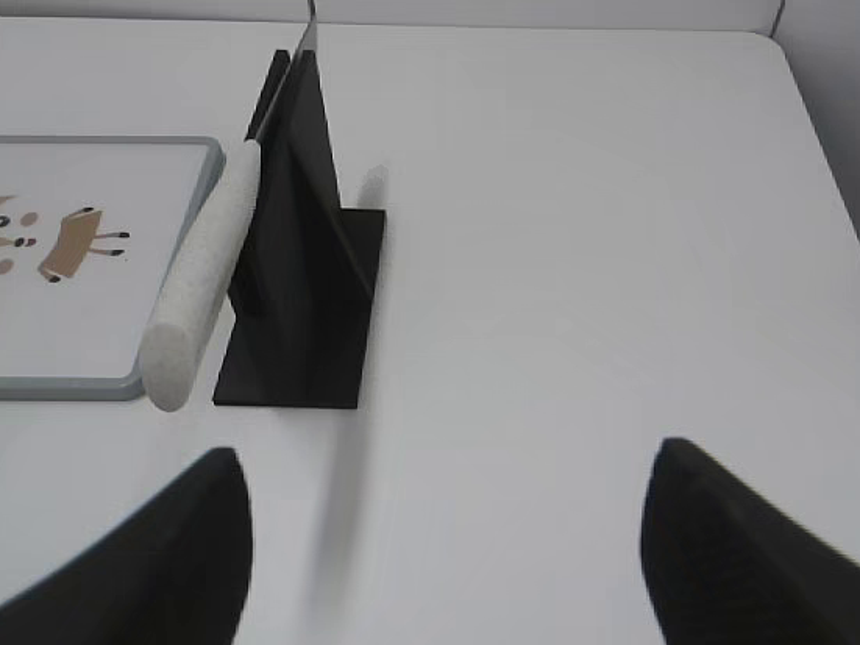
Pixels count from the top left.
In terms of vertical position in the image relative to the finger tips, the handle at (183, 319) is further up.
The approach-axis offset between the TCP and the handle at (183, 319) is 5.6 inches.
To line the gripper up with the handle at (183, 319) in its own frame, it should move 3.4 inches to the left and 1.0 inches down.
